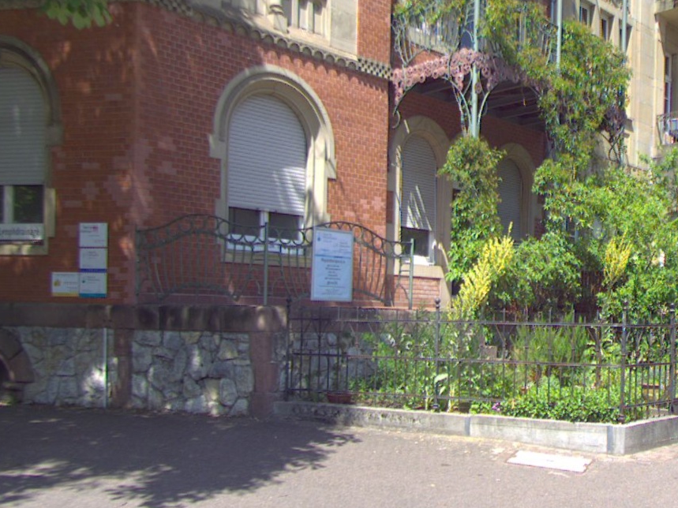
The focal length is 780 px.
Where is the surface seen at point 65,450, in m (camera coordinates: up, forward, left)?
(-1.82, 7.85, 2.58)

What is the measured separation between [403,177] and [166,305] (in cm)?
552

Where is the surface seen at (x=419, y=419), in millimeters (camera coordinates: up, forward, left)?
(-1772, 8605, -897)

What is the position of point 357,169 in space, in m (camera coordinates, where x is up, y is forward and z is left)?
(1.31, 13.01, -0.34)

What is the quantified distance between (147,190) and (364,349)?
3441mm

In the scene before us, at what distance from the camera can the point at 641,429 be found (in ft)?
25.0

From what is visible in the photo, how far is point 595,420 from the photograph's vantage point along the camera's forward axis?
25.3 ft

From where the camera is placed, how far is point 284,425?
9.03 meters

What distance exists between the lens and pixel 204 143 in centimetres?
1132

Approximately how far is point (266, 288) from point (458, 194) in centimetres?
384

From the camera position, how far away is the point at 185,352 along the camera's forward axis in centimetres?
1002

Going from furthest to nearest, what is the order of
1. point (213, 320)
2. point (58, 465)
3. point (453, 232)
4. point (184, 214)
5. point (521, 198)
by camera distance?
point (521, 198) → point (453, 232) → point (184, 214) → point (213, 320) → point (58, 465)

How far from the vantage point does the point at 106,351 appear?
10.6m

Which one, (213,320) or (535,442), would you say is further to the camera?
(213,320)

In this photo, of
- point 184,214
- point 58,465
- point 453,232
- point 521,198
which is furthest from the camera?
point 521,198

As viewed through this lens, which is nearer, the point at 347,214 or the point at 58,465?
the point at 58,465

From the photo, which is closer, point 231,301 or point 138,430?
point 138,430

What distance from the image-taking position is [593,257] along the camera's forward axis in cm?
1333

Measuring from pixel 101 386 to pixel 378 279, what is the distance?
473cm

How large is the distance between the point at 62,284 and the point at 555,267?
7.17 metres

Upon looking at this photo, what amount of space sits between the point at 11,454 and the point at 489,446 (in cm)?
453

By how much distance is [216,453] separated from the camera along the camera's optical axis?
7.65 meters

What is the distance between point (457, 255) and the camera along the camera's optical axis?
12032mm
